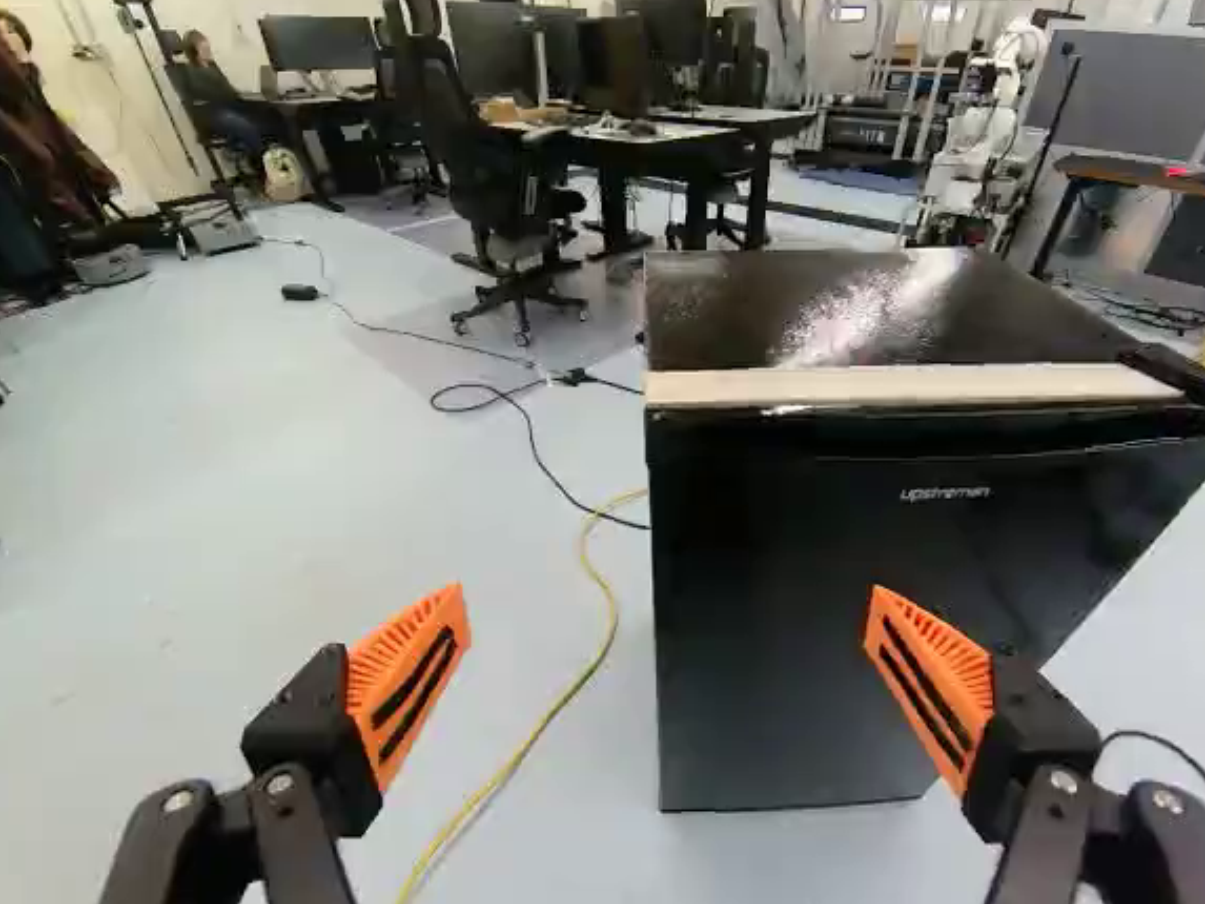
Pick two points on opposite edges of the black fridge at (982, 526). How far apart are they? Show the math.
Real span ≈ 44.5 cm
Edges: (653, 531), (1167, 524)
Span in pixels = √((1167 − 653)² + (531 − 524)²) = 514 px
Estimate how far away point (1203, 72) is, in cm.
216.3
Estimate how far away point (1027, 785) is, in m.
0.107
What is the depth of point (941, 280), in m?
0.572
